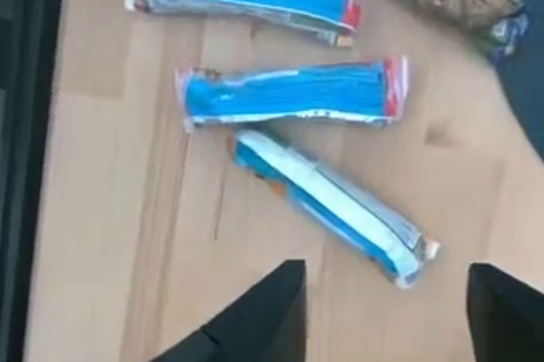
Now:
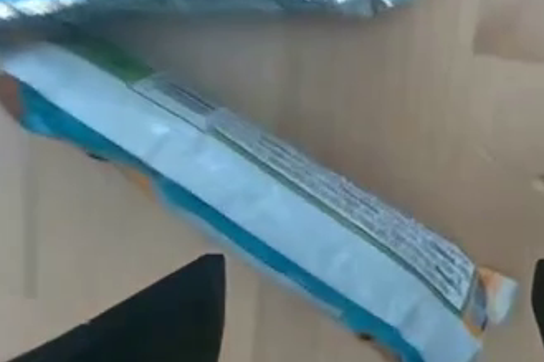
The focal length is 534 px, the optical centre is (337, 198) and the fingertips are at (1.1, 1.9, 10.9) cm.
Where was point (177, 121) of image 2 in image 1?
[303, 164]
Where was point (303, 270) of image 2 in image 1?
[349, 226]
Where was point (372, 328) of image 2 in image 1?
[375, 254]
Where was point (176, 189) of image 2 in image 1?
[300, 191]
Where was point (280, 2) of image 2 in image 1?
[346, 120]
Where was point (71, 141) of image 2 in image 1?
[254, 169]
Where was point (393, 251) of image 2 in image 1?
[387, 223]
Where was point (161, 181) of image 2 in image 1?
[294, 187]
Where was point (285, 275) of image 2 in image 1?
[340, 229]
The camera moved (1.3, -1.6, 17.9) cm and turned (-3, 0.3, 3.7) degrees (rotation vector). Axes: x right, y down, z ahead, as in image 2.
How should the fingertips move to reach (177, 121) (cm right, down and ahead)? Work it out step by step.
Match in image 1: (303, 164)
Lens distortion: small
Corrected for the turn = (303, 164) rotated by (3, -0.3, -3.7) degrees = (297, 138)
Shift in x = 297 − 177 = 120 px
Pixels from centre = 297 − 337 = -40 px
Depth = (focal length × move right − pixels from centre × move ahead) / shift = (534 × 1.3 − (-40) × 17.9) / 120 = (694.2 − (-716)) / 120 = 1410.2 / 120 = 11.8 cm
Right of the camera = (x − centre x) × depth / focal length = (177 − 337) × 11.8 / 534 = -3.5 cm
Down from the camera = (y − centre y) × depth / focal length = (121 − 198) × 11.8 / 534 = -1.7 cm
From the fingertips = (right, down, depth) − fingertips = (-3.5, -1.7, 11.8) − (1.1, 1.9, 10.9) = (-4.6, -3.6, 0.9) cm
If I closed now, would that point be between the fingertips? no
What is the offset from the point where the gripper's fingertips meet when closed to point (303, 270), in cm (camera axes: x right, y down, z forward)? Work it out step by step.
Match in image 1: (349, 226)
Lens distortion: small
Corrected for the turn = (349, 226) rotated by (3, -0.3, -3.7) degrees = (347, 197)
Shift in y = 197 − 270 = -73 px
Pixels from centre = 197 − 198 = -1 px
Depth = (focal length × move down − pixels from centre × move ahead) / shift = (534 × (-1.6) − (-1) × 17.9) / (-73) = (-854.4 − (-17.9)) / (-73) = -836.5 / (-73) = 11.5 cm
Right of the camera = (x − centre x) × depth / focal length = (303 − 337) × 11.5 / 534 = -0.7 cm
Down from the camera = (y − centre y) × depth / focal length = (270 − 198) × 11.5 / 534 = 1.6 cm
From the fingertips = (right, down, depth) − fingertips = (-0.7, 1.6, 11.5) − (1.1, 1.9, 10.9) = (-1.8, -0.3, 0.6) cm
If I closed now, would that point be between the fingertips? maybe
